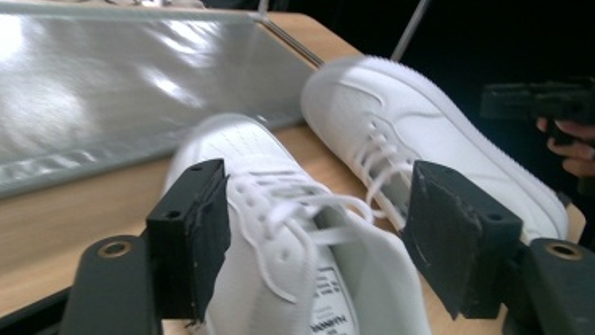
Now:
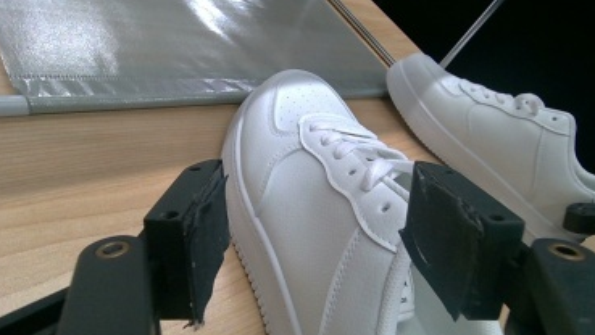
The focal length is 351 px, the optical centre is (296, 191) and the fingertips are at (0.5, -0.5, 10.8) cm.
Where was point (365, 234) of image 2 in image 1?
[267, 287]
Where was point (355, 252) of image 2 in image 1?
[261, 306]
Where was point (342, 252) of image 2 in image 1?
[252, 306]
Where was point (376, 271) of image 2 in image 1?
[279, 325]
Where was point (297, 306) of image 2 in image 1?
out of view
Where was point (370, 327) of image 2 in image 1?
out of view
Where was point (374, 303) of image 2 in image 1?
out of view
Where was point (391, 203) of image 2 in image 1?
[288, 250]
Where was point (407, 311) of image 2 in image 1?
out of view
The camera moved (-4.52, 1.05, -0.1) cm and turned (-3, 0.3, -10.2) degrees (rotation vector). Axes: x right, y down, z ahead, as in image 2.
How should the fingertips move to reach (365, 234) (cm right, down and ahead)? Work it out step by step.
Same point in image 1: (267, 287)
Lens distortion: small
Corrected for the turn = (267, 287) rotated by (3, -0.3, 10.2) degrees = (251, 261)
Parallax in x = 251 - 365 = -114 px
Pixels from centre = 251 - 296 = -45 px
Depth = (focal length * move right - pixels from centre * move ahead) / parallax = (351 * (-4.52) - (-45) * (-0.1)) / (-114) = (-1586.52 - 4.5) / (-114) = -1591.02 / (-114) = 14.0 cm
Right of the camera = (x - centre x) * depth / focal length = (365 - 296) * 14.0 / 351 = 2.8 cm
Down from the camera = (y - centre y) * depth / focal length = (234 - 191) * 14.0 / 351 = 1.7 cm
From the fingertips = (right, down, depth) - fingertips = (2.8, 1.7, 14.0) - (0.5, -0.5, 10.8) = (2.3, 2.2, 3.2) cm
Would the fingertips close on that exact spot? no
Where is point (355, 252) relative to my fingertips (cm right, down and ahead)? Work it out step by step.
Same point in image 1: (261, 306)
Lens distortion: small
Corrected for the turn = (261, 306) rotated by (3, -0.3, 10.2) degrees = (242, 278)
Parallax in x = 242 - 355 = -113 px
Pixels from centre = 242 - 296 = -54 px
Depth = (focal length * move right - pixels from centre * move ahead) / parallax = (351 * (-4.52) - (-54) * (-0.1)) / (-113) = (-1586.52 - 5.4) / (-113) = -1591.92 / (-113) = 14.1 cm
Right of the camera = (x - centre x) * depth / focal length = (355 - 296) * 14.1 / 351 = 2.4 cm
Down from the camera = (y - centre y) * depth / focal length = (252 - 191) * 14.1 / 351 = 2.5 cm
From the fingertips = (right, down, depth) - fingertips = (2.4, 2.5, 14.1) - (0.5, -0.5, 10.8) = (1.9, 3.0, 3.3) cm
Would the fingertips close on that exact spot? no
